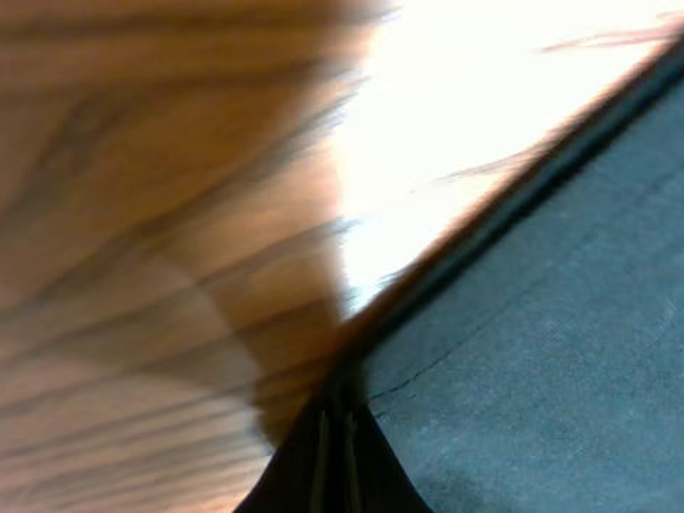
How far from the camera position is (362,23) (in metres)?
0.052

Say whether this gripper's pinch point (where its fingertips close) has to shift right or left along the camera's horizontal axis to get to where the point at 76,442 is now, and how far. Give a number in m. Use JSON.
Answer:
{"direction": "left", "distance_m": 0.050}

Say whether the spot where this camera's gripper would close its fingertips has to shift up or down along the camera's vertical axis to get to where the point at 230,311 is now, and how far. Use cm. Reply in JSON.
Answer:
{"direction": "up", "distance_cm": 2.5}

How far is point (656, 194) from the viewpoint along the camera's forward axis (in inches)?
2.88

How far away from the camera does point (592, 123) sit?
0.209 feet

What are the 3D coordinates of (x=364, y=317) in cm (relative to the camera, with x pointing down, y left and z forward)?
(1.0, -0.4, 7.8)

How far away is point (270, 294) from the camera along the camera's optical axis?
73 millimetres

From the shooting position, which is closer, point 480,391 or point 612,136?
point 612,136

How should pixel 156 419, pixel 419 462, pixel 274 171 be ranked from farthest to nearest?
pixel 419 462 > pixel 156 419 > pixel 274 171

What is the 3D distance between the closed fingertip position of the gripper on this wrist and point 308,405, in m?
0.010

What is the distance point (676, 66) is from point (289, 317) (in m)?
0.065

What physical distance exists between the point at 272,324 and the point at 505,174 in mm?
43

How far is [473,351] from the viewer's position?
0.088 meters

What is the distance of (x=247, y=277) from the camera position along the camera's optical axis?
70 millimetres

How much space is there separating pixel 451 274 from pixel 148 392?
57mm

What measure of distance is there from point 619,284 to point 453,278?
0.107ft

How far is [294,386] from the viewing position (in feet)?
0.283

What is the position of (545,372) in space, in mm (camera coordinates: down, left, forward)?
(24, -42, 96)

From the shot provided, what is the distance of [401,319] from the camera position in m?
0.080

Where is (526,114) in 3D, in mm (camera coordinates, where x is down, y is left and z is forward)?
(-19, -25, 61)

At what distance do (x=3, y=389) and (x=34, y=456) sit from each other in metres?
0.020

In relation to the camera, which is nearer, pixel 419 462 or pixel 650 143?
pixel 650 143

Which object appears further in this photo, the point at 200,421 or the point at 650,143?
the point at 200,421

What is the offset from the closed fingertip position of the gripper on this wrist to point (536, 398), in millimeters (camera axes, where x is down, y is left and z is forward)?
(-3, -44, 5)

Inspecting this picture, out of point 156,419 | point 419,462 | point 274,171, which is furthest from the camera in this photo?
point 419,462

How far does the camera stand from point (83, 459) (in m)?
0.092

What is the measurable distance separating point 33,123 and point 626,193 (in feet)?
0.271
